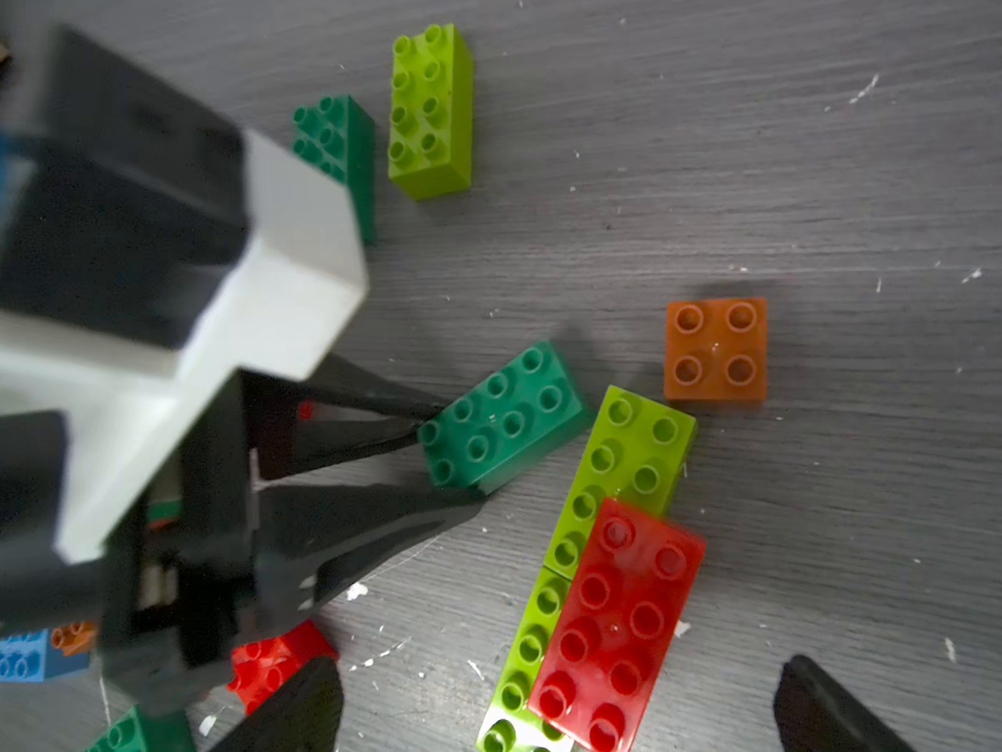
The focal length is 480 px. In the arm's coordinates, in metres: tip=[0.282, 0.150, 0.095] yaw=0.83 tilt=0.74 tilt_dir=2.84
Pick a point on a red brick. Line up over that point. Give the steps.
Red brick: at (618, 624)
Spot straight below the gripper: (622, 630)
Error right in the picture ≈ -0.001 m
Error up in the picture ≈ 0.000 m
Picture right, in the arm's axes = (cos(yaw), sin(yaw)) = (cos(0.83), sin(0.83)) = (0.675, 0.738)
Picture up, in the arm's axes = (-sin(yaw), cos(yaw)) = (-0.738, 0.675)
Move = error right × picture right + error up × picture up = -0.001 × (0.675, 0.738) + 0.000 × (-0.738, 0.675) = (-0.001, -0.001) m
New position = tip + move = (0.282, 0.150) + (-0.001, -0.001) = (0.281, 0.149) m
Length of the move = √((-0.001)² + (-0.001)²) = 0.001 m
Lined up before the move (within 0.02 m)? 0.001 < 0.02, so yes
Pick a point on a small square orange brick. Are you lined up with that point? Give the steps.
Small square orange brick: at (716, 350)
Spot straight below the gripper: (622, 630)
Error right in the picture ≈ 0.028 m
Error up in the picture ≈ 0.078 m
Picture right, in the arm's axes = (cos(yaw), sin(yaw)) = (cos(0.83), sin(0.83)) = (0.675, 0.738)
Picture up, in the arm's axes = (-sin(yaw), cos(yaw)) = (-0.738, 0.675)
Move = error right × picture right + error up × picture up = 0.028 × (0.675, 0.738) + 0.078 × (-0.738, 0.675) = (-0.039, 0.073) m
New position = tip + move = (0.282, 0.150) + (-0.039, 0.073) = (0.243, 0.223) m
Length of the move = √((-0.039)² + 0.073²) = 0.083 m
Lined up (within 0.02 m)? 0.083 ≥ 0.02, so no
